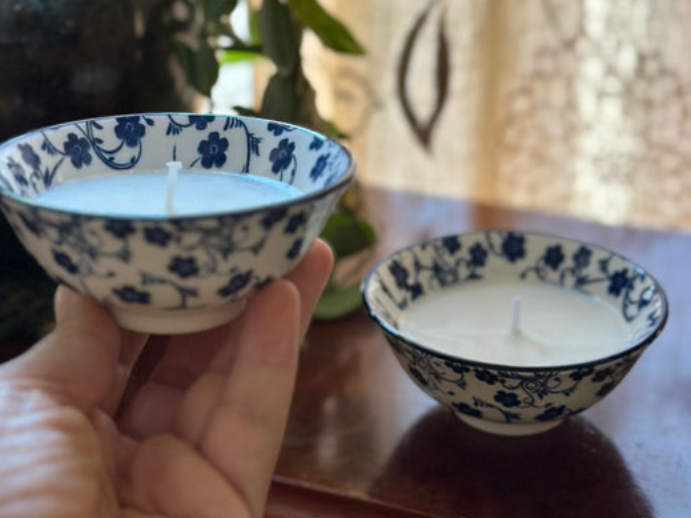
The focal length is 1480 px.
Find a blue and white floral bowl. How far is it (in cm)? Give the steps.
Pixel: (168, 247)
Opposite edges: (3, 212), (330, 212)
Span in the image = 330 - 3 = 327 px
Real span ~ 9.6 cm
Depth = focal length * real span / span in the image = 1480 * 9.6 / 327 = 43.4 cm
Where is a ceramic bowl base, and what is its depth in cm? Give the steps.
Pixel: (176, 318)
Opposite edges: (117, 321), (241, 312)
Span in the image = sqrt((241 - 117)**2 + (321 - 312)**2) = 124 px
Real span ~ 3.8 cm
Depth = focal length * real span / span in the image = 1480 * 3.8 / 124 = 45.4 cm
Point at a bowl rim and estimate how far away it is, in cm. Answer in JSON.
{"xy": [155, 220], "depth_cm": 40.7}
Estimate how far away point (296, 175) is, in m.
0.477
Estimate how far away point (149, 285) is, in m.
0.421
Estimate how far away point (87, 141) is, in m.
0.490
